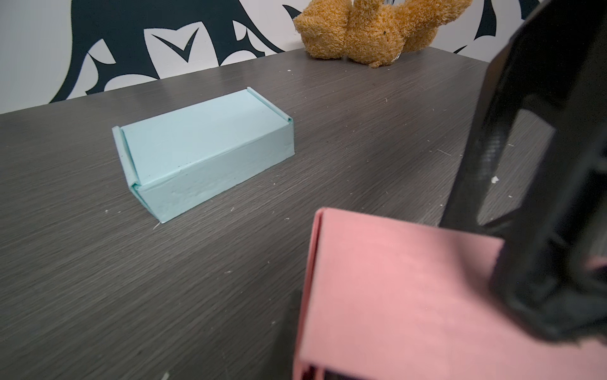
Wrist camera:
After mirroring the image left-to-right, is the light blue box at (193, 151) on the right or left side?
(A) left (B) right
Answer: B
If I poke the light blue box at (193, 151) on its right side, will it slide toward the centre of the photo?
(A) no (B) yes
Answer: A
